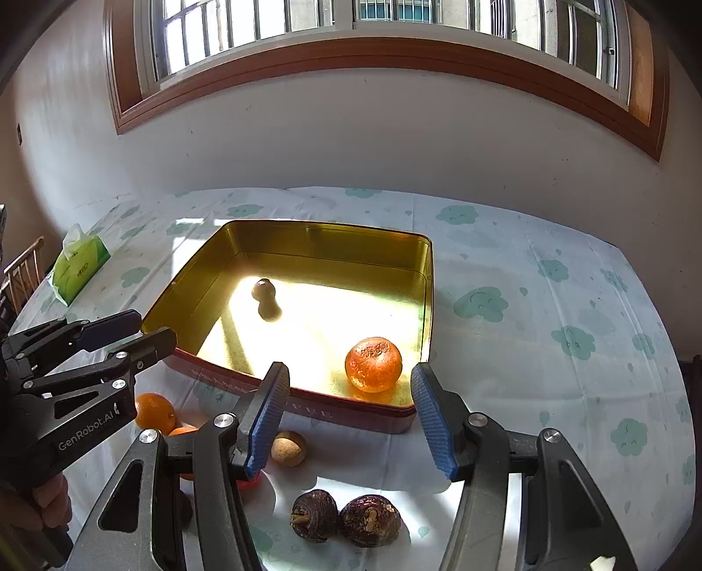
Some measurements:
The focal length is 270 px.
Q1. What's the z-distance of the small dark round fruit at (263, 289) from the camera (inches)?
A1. 10.1 inches

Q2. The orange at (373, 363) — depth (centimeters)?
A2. 18.1 centimeters

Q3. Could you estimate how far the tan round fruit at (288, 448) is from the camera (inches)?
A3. 5.9 inches

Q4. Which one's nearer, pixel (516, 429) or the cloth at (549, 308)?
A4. pixel (516, 429)

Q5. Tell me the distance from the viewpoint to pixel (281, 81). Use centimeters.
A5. 41.5 centimeters

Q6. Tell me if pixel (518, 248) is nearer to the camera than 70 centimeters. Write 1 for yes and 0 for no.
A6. 1

